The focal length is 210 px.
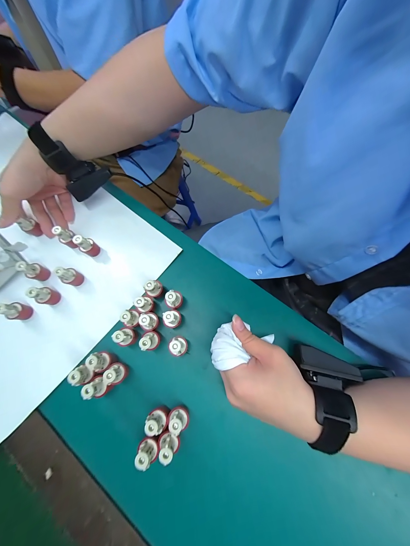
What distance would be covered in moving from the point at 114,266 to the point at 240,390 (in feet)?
0.822

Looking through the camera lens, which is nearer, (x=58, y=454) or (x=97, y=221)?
(x=58, y=454)

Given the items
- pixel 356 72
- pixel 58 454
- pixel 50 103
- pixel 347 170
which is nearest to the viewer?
pixel 356 72

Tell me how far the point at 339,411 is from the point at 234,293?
0.564ft

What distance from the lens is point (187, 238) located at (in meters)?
0.327

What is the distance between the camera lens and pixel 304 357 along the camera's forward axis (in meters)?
0.239

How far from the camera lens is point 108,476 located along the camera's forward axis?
0.770ft

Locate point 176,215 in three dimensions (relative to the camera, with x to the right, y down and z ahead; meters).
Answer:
(-0.140, -0.278, 1.002)

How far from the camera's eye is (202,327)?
0.291 meters

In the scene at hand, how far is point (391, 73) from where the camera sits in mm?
128

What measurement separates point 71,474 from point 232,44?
47.4 centimetres

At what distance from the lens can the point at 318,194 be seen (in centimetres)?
20.7

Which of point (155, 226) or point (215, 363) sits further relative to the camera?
point (155, 226)

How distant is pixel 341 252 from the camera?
23.0 cm

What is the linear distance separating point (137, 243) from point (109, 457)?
28.0 centimetres

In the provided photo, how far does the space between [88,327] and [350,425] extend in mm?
324

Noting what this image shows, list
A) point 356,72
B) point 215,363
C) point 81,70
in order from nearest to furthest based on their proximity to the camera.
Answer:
1. point 356,72
2. point 215,363
3. point 81,70

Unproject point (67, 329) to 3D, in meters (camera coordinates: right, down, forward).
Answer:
(-0.199, 0.081, 0.299)

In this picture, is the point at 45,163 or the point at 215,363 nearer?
the point at 215,363

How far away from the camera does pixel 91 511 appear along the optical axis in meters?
0.226

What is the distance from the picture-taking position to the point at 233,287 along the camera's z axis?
1.017 feet

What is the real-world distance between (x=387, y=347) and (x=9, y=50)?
0.849 metres

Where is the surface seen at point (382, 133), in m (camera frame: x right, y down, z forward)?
(0.124, -0.098, 0.145)
